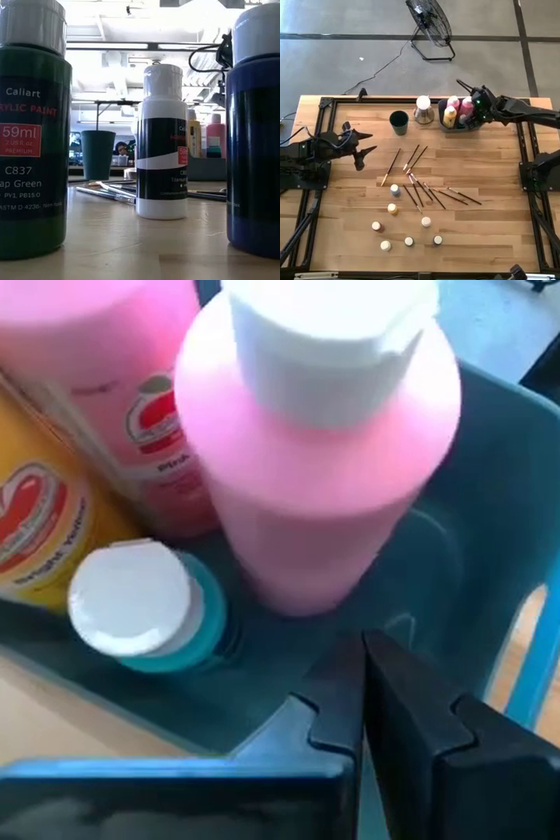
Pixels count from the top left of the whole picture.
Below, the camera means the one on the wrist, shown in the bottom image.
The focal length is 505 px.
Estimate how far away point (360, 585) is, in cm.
21.5
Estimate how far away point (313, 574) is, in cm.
12.6
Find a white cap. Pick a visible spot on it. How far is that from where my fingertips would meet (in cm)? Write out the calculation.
Where the fingertips would meet: pixel (370, 645), depth: about 10.9 cm
White cap: pixel (139, 605), depth: about 11.1 cm
Ahead = object depth - fingertip depth = 11.1 - 10.9 = 0.2 cm
Right of the fingertips: about -5.1 cm
Down from the fingertips: about -0.8 cm
Straight-line distance = sqrt(ahead^2 + right^2 + down^2) = sqrt(0.2^2 + (-5.1)^2 + (-0.8)^2) = 5.2 cm
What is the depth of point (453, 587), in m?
0.216
